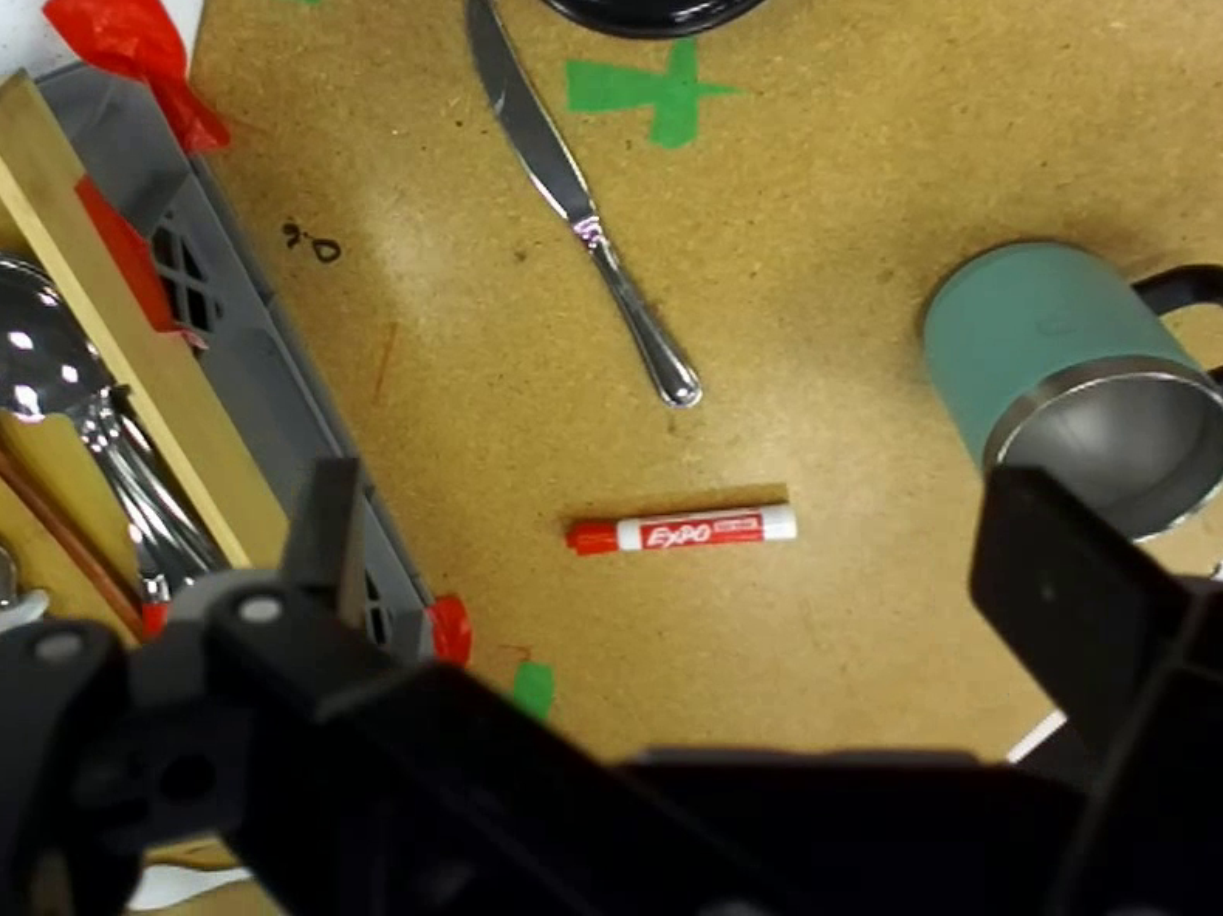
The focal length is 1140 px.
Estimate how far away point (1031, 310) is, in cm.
48.2
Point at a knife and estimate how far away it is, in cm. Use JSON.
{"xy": [582, 212], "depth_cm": 54.0}
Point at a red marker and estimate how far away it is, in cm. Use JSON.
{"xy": [688, 531], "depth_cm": 63.0}
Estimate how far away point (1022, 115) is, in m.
0.498
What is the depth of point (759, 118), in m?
0.509
